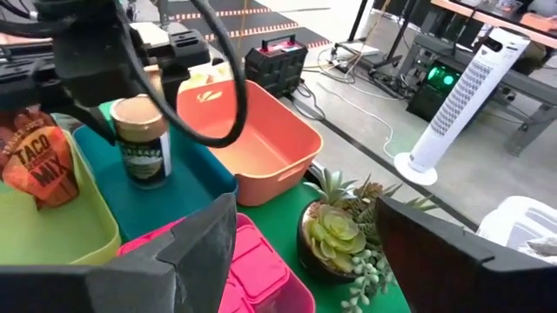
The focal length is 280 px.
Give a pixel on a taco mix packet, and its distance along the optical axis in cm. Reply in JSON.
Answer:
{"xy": [36, 165], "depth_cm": 30.0}

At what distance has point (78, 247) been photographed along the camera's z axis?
1.016ft

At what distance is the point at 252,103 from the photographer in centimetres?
49.3

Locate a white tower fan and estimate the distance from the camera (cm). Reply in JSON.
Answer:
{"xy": [452, 103], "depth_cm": 167.0}

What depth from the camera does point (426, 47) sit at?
110.46 inches

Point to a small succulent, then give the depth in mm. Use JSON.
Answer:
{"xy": [335, 235], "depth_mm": 295}

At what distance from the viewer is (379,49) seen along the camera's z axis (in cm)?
354.2

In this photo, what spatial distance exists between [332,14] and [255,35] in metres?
1.975

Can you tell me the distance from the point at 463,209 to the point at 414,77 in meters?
1.770

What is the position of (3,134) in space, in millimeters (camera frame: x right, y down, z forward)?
(-263, -22, 265)

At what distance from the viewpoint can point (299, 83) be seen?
2623 millimetres

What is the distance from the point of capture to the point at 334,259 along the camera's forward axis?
0.951 ft

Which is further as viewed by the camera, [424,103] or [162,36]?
[424,103]

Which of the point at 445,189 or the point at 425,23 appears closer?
the point at 445,189

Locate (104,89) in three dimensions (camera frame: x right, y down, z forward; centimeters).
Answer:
(-13.3, -5.1, 20.9)

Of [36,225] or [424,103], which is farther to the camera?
[424,103]

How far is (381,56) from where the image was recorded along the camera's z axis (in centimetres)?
347.5

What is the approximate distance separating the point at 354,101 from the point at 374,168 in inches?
37.30

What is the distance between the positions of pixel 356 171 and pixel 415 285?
6.442 feet

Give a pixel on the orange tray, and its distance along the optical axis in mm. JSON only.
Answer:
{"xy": [260, 138], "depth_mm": 496}

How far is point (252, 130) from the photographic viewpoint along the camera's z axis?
50.5cm
